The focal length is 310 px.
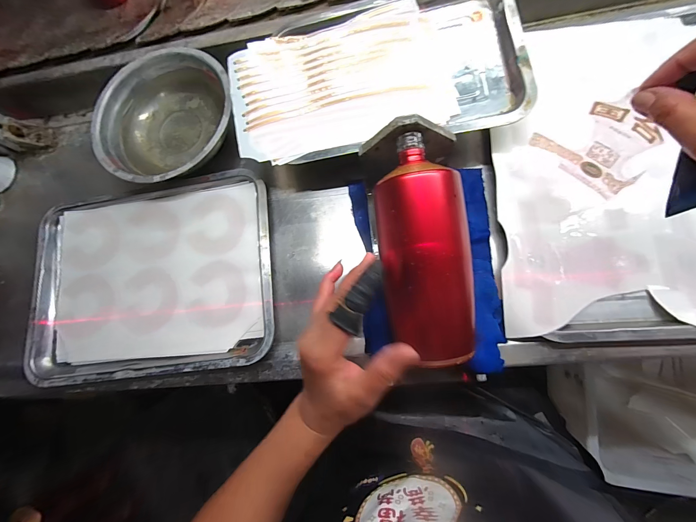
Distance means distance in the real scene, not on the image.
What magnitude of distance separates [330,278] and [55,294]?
42.8 cm

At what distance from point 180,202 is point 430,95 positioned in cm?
36.1

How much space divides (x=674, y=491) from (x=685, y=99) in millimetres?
875

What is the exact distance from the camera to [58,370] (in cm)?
40.9

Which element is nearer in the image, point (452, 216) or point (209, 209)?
point (452, 216)

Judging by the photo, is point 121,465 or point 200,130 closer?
point 200,130

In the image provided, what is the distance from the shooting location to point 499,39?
36.1 centimetres

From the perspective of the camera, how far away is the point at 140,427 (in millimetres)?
815

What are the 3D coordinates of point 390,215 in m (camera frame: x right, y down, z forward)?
(0.038, -0.041, 0.274)

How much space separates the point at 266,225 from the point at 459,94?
0.28 m

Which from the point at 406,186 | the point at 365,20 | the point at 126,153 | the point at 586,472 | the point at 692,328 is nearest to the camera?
the point at 406,186

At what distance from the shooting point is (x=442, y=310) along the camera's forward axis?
0.896 ft

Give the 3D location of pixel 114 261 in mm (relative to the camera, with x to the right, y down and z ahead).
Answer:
(-334, 0, 439)

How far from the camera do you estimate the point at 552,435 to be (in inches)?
13.86

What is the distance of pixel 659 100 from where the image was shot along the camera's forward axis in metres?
0.20

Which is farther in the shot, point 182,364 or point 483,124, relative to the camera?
point 182,364

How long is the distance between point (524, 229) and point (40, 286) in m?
0.64

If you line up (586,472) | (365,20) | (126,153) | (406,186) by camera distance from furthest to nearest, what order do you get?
1. (126,153)
2. (365,20)
3. (586,472)
4. (406,186)

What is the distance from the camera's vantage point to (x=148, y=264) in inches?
17.02

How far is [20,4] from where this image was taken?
1.823 feet

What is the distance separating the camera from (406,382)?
0.33 meters

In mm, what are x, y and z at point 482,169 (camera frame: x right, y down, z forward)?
(171, -117, 390)

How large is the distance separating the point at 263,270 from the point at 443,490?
0.29 metres
